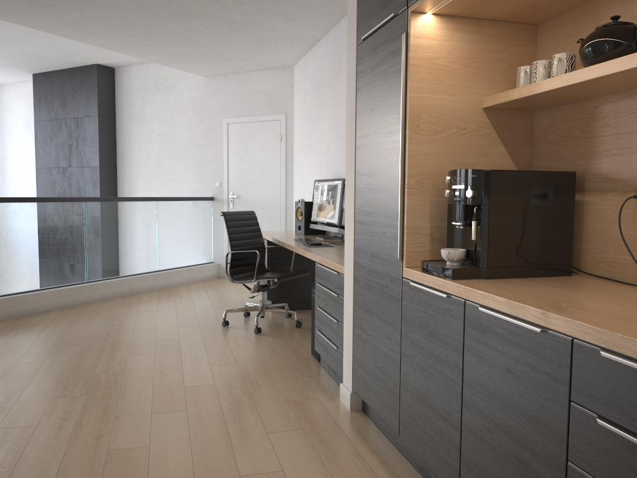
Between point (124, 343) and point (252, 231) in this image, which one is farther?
point (252, 231)

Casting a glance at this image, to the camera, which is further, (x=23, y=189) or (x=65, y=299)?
(x=23, y=189)

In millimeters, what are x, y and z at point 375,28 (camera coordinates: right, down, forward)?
(259, -957, 2515)

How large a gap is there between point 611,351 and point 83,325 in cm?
448

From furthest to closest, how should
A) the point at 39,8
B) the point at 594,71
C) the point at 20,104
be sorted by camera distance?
the point at 20,104 → the point at 39,8 → the point at 594,71

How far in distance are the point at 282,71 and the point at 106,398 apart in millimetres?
4803

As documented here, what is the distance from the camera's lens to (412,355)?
2.22 m

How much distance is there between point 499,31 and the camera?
231 cm

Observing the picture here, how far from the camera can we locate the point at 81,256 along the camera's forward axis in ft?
18.8

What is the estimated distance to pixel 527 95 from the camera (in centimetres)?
203

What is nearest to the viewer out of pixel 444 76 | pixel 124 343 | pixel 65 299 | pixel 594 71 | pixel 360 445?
pixel 594 71

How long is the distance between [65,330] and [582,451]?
169 inches

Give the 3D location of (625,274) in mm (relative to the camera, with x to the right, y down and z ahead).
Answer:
(1071, 123, 1924)

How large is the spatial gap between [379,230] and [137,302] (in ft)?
13.1

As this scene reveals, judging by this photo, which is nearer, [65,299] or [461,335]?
[461,335]

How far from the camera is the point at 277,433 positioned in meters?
2.65

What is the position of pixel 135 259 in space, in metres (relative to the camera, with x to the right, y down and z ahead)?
(-2.11, 0.23, 6.35)

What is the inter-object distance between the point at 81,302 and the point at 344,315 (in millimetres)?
3652

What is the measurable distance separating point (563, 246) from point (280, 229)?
512 centimetres

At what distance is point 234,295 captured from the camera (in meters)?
6.21

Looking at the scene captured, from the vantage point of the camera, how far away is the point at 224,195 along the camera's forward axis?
24.2 feet

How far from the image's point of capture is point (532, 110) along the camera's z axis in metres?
2.36

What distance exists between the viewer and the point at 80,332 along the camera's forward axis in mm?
4552
